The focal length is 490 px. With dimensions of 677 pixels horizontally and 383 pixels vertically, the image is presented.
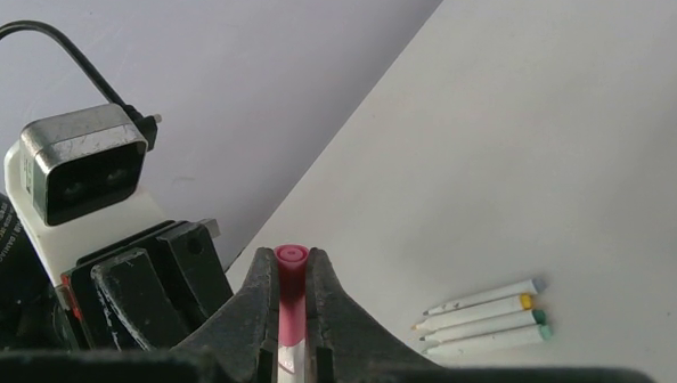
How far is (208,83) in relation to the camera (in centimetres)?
67.8

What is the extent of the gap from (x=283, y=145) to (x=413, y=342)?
401 mm

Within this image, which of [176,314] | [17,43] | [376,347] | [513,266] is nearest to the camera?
[376,347]

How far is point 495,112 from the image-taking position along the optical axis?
1.835ft

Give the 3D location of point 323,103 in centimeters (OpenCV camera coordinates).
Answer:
(-2.6, -13.7, 77.0)

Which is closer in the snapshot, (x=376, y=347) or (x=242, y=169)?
(x=376, y=347)

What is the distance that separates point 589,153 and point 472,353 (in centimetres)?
20.8

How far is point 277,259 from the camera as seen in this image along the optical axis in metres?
0.13

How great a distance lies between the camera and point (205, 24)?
648 millimetres

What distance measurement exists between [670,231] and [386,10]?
0.52m

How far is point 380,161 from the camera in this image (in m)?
0.64

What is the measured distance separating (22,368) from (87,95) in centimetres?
66.6

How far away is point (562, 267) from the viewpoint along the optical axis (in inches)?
16.35

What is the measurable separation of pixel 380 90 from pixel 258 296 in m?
0.65

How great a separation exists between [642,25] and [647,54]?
41 mm

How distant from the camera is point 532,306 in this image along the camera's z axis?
41.2cm

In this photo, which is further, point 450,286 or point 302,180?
point 302,180

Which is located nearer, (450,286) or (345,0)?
(450,286)

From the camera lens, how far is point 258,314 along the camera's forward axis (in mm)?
93

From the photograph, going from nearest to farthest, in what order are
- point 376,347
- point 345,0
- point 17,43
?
1. point 376,347
2. point 17,43
3. point 345,0

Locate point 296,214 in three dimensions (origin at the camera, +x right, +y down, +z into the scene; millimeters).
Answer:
(-60, 33, 694)

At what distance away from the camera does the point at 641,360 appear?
1.134 feet

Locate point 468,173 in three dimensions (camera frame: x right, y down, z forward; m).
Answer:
(0.137, -0.018, 0.534)
